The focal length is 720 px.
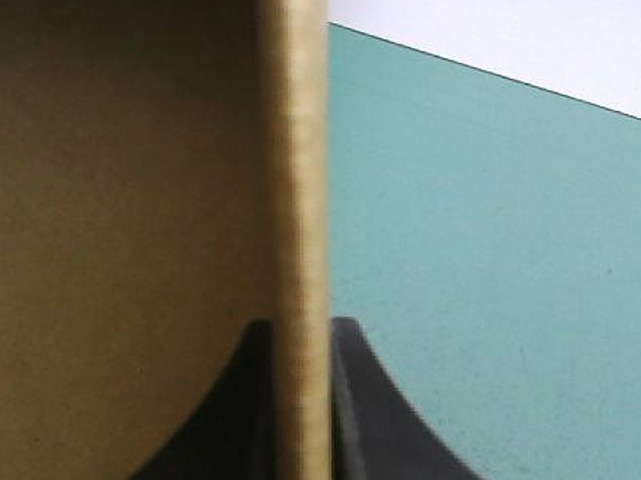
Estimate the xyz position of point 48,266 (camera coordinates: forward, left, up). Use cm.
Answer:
(17.7, 6.7, -0.6)

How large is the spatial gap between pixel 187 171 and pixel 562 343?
1.151ft

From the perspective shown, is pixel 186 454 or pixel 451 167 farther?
pixel 451 167

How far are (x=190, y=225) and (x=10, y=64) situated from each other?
57 mm

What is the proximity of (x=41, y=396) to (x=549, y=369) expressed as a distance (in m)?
0.34

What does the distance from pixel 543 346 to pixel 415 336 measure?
8.0 cm

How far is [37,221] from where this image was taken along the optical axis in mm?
175

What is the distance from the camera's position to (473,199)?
504mm

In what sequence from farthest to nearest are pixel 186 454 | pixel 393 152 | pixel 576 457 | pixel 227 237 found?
pixel 393 152, pixel 576 457, pixel 227 237, pixel 186 454

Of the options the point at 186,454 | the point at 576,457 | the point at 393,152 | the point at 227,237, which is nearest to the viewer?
the point at 186,454

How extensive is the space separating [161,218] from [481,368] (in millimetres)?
316

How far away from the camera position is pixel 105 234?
0.17 meters

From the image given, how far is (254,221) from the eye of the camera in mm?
172

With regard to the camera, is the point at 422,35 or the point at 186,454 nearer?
the point at 186,454

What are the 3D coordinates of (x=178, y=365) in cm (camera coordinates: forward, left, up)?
(17.9, 3.5, -3.1)

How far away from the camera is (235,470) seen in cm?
7.7

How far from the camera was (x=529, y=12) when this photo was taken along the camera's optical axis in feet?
1.90

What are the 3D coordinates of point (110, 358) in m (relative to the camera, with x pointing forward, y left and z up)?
(0.180, 0.052, -0.029)

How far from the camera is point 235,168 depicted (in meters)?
0.17

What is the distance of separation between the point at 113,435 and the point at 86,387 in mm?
14

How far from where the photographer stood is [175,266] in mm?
176

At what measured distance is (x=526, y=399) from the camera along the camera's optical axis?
0.44 m

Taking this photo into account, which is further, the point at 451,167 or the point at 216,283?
the point at 451,167
